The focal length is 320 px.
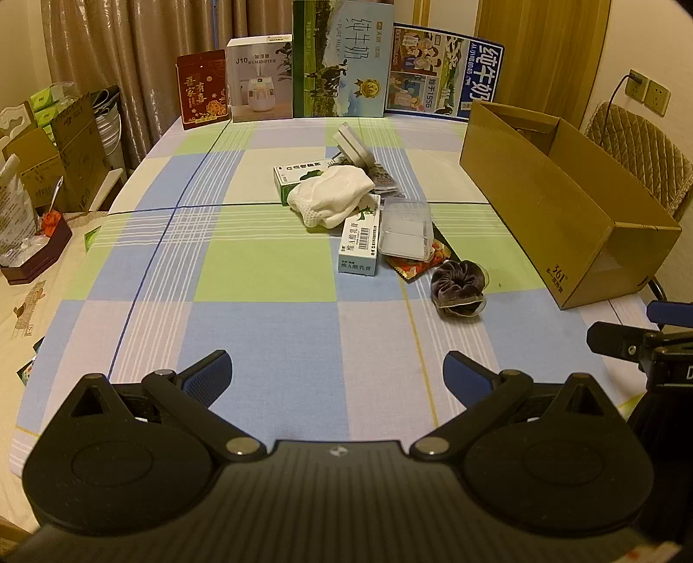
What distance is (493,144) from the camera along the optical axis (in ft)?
1.349

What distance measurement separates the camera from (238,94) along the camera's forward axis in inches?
22.54

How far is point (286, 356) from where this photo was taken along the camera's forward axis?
272 millimetres

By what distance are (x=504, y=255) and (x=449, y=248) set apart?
0.081 metres

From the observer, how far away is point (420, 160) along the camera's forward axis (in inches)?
20.84

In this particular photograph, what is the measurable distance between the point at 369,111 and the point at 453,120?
217 mm

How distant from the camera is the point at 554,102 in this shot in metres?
0.743

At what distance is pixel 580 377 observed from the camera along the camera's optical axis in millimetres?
72

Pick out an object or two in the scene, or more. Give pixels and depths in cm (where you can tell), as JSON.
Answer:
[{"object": "white cloth", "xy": [331, 197], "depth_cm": 36.2}, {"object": "snack packet", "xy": [418, 264], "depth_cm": 33.8}, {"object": "humidifier box", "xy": [260, 80], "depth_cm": 56.0}, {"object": "dark purple scrunchie", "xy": [461, 286], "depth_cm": 30.0}, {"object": "clear plastic box", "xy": [405, 229]}, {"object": "red box", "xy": [202, 88], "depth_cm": 55.3}]

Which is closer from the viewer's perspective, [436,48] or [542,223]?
[542,223]

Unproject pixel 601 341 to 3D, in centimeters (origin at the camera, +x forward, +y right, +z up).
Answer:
(13.6, 15.0, -3.8)

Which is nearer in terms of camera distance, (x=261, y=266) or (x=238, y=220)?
(x=261, y=266)

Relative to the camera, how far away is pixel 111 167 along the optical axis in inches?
46.79

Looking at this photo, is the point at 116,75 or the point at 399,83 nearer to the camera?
the point at 399,83

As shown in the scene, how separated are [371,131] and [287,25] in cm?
105.2

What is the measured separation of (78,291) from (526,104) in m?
1.120

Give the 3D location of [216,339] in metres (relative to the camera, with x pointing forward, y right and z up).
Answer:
(0.279, -0.111, -0.059)

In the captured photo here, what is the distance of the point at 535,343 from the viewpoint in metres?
0.284
